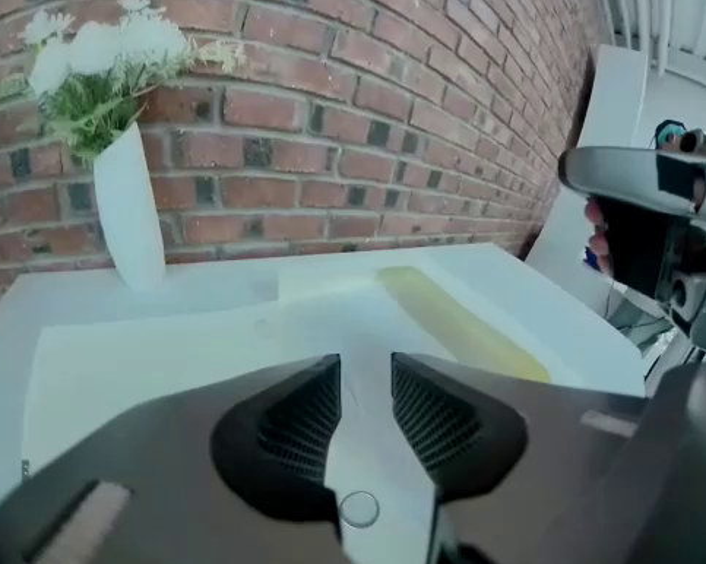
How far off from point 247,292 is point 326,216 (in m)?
0.186

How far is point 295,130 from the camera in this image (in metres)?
0.266

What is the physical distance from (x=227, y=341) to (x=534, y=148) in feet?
3.402

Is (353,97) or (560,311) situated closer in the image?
(353,97)

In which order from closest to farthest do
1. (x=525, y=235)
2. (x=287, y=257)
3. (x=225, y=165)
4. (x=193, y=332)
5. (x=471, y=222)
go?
(x=193, y=332), (x=225, y=165), (x=287, y=257), (x=471, y=222), (x=525, y=235)

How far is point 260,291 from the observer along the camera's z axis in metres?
0.300

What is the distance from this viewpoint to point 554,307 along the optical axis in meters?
0.430

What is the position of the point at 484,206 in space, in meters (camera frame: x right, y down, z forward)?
(0.427, -0.238, 0.613)

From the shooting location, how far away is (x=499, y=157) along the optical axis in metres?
0.504

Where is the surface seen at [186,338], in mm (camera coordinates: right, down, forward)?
(-182, 66, 214)

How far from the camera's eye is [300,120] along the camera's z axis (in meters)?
0.258

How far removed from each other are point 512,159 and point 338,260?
0.677 metres

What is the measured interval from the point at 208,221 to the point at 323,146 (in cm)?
20.6

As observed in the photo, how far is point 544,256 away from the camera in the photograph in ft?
3.091

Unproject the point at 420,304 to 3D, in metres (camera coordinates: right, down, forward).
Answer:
(0.096, 0.034, 0.308)

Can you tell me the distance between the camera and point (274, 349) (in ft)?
0.768

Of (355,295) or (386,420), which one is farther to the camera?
(355,295)

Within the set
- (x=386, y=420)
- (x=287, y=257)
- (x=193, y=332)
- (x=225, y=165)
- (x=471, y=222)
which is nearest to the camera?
(x=386, y=420)

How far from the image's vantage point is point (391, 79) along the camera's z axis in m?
0.264

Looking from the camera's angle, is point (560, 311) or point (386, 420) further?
point (560, 311)

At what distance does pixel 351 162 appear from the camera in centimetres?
33.5

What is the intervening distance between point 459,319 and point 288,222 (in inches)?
11.78

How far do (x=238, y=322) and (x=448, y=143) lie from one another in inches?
20.05
